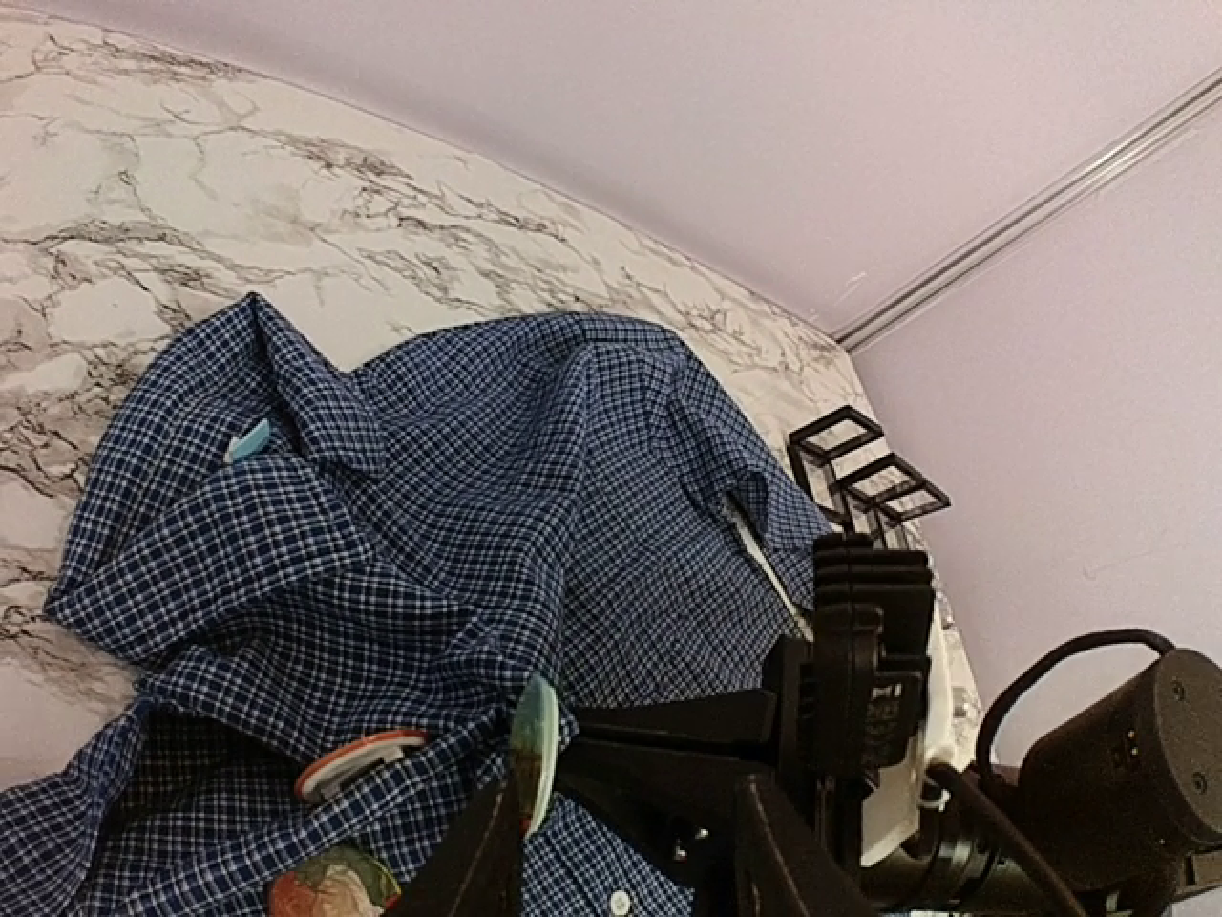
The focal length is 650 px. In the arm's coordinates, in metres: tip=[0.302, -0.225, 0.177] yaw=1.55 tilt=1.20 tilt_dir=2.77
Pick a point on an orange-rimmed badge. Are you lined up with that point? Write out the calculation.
Orange-rimmed badge: pixel (350, 763)
Where the gripper would land if it went straight down: (373, 824)
Offset right in the image ≈ -0.013 m
Offset up in the image ≈ 0.016 m
Image right, in the arm's axes = (cos(yaw), sin(yaw)) = (cos(1.55), sin(1.55)) = (0.021, 1.000)
Image up, in the arm's axes = (-sin(yaw), cos(yaw)) = (-1.000, 0.021)
Move = offset right * image right + offset up * image up = -0.013 * (0.021, 1.000) + 0.016 * (-1.000, 0.021) = (-0.016, -0.013) m
Target = tip + move = (0.302, -0.225) + (-0.016, -0.013) = (0.286, -0.238) m
Length of the move = sqrt((-0.016)^2 + (-0.013)^2) = 0.021 m
Lined up (within 0.02 m)? 0.021 >= 0.02, so no
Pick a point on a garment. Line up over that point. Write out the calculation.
Garment: pixel (478, 511)
Where the gripper would land if it went straight down: (373, 824)
Offset right in the image ≈ 0.038 m
Offset up in the image ≈ 0.144 m
Image right, in the arm's axes = (cos(yaw), sin(yaw)) = (cos(1.55), sin(1.55)) = (0.021, 1.000)
Image up, in the arm's axes = (-sin(yaw), cos(yaw)) = (-1.000, 0.021)
Move = offset right * image right + offset up * image up = 0.038 * (0.021, 1.000) + 0.144 * (-1.000, 0.021) = (-0.143, 0.041) m
Target = tip + move = (0.302, -0.225) + (-0.143, 0.041) = (0.159, -0.184) m
Length of the move = sqrt((-0.143)^2 + 0.041^2) = 0.149 m
Lined up already (within 0.02 m)? 0.149 >= 0.02, so no
